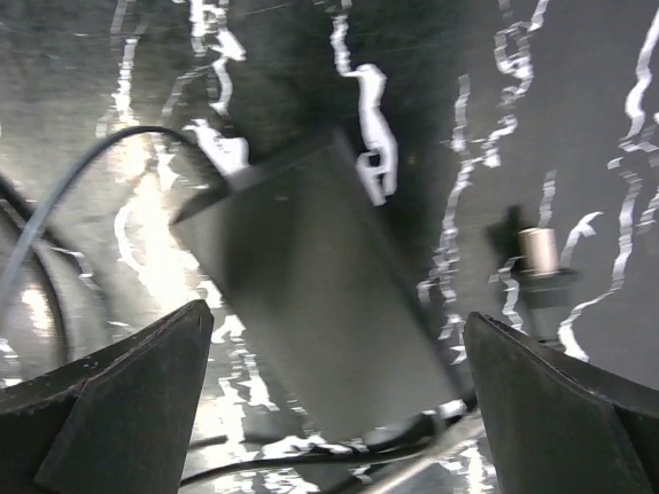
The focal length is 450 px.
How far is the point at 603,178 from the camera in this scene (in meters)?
0.16

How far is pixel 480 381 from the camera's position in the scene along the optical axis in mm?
131

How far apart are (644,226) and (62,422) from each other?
0.647 feet

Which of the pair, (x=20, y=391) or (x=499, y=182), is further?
(x=499, y=182)

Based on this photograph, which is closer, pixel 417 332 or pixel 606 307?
pixel 417 332

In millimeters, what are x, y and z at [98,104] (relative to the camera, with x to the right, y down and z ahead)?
(-79, -49, 156)

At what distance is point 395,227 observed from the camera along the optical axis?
0.569 feet

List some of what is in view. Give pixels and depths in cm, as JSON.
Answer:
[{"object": "small metal-tipped plug", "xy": [537, 251], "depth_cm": 16.5}, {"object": "chunky black adapter block", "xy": [311, 303], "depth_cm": 14.6}]

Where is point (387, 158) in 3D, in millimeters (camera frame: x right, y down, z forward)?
(21, -32, 163)

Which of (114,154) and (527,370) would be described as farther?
(114,154)

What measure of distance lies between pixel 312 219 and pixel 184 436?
7.2 centimetres

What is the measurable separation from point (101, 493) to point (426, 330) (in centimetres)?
10.5

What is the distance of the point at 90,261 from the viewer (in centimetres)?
18.2

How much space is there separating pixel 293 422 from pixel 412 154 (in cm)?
14.0

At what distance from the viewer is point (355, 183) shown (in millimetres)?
133

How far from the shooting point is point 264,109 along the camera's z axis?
156 millimetres

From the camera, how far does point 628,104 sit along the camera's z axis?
6.04 inches

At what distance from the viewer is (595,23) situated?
0.14 m
